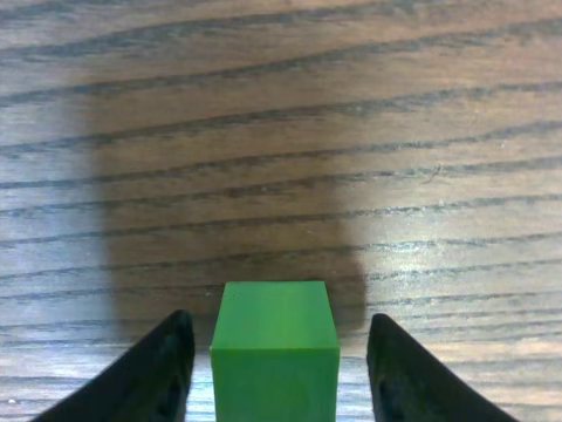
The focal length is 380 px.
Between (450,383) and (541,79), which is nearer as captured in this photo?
(450,383)

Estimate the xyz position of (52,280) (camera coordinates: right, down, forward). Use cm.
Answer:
(-6.2, 1.9, 10.3)

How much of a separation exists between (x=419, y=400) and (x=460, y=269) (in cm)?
5.3

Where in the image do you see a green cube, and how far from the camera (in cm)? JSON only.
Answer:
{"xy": [274, 349], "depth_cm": 7.7}

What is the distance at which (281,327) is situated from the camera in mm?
83

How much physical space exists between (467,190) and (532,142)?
1.9cm

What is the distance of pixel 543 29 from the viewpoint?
0.09m

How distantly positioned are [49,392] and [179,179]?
7.8 cm

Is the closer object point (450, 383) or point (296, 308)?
point (450, 383)

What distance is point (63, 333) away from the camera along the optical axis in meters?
0.11

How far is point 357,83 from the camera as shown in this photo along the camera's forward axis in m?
0.09

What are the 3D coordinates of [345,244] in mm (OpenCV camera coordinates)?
(18, 9, 103)

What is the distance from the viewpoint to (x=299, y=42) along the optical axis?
8.8 cm

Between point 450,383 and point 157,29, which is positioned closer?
point 450,383

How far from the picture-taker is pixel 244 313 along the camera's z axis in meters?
0.09

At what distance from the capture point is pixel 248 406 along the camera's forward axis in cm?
8.1

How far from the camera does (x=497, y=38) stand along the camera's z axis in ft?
0.29

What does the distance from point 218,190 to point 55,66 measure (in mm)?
47
